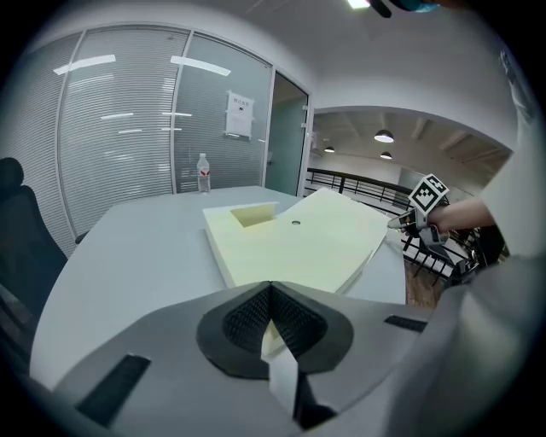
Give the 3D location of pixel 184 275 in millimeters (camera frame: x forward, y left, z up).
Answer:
(189, 148, -95)

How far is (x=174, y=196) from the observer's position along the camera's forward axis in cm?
60.7

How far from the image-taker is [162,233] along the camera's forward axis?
0.941 ft

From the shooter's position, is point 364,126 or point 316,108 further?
point 364,126

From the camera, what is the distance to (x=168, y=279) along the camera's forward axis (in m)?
0.17

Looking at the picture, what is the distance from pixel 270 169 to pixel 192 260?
253.0 cm

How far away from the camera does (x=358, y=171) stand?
14.083 feet

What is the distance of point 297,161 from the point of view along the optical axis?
89.93 inches

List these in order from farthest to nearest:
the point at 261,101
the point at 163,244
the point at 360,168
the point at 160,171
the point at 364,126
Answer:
1. the point at 360,168
2. the point at 364,126
3. the point at 261,101
4. the point at 160,171
5. the point at 163,244

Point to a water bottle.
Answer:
[202,173]

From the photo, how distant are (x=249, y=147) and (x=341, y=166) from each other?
4.53 metres

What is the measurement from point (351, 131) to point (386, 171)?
1.99 meters

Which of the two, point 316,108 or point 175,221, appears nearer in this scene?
point 175,221

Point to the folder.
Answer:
[299, 242]

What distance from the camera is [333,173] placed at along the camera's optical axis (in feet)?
7.23

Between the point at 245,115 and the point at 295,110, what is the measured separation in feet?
4.28

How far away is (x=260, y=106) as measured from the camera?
127.9 centimetres

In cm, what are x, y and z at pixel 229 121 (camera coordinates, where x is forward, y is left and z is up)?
(113.4, 44.0, 104.6)

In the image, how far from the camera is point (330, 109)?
5.863 feet
